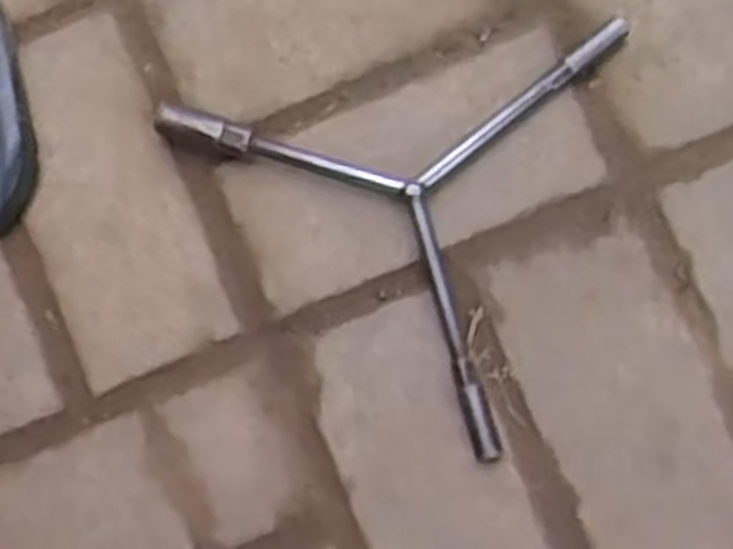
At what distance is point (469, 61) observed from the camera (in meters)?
0.52

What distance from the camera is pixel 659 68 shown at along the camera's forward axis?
519mm

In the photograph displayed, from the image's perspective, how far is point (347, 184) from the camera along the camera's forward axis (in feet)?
1.70

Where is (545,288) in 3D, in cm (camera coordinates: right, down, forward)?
(8.7, 0.7, 51.2)

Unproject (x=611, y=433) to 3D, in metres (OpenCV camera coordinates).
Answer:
(0.119, 0.077, 0.510)

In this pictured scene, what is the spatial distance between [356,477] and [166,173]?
0.594 feet

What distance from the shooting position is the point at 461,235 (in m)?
0.52

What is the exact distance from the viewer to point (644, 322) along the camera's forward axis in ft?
1.68

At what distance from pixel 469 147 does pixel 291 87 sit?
0.315 feet

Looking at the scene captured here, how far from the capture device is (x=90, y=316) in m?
0.53

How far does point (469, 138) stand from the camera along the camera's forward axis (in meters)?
0.52

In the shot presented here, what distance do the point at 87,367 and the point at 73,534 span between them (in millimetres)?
84

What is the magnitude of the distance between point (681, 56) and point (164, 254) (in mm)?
277

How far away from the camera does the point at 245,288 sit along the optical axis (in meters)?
0.52

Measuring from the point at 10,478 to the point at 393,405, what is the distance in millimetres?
199

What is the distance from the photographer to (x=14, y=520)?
20.44 inches

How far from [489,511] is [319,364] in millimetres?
110

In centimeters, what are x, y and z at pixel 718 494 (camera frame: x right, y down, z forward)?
(16.9, 10.6, 50.7)
